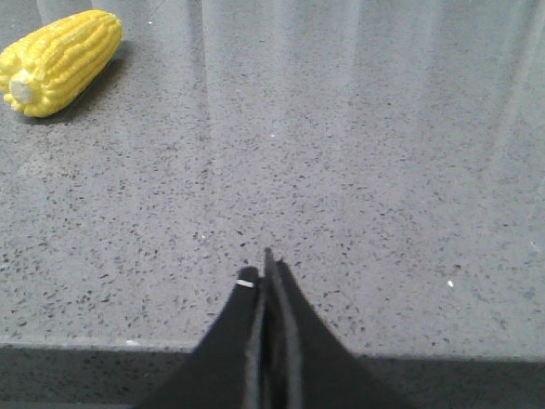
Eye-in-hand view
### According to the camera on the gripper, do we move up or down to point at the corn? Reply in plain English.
Up from the camera's view.

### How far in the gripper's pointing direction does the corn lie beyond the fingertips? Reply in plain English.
Around 0.203 m forward.

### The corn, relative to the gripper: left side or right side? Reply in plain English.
I'd say left.

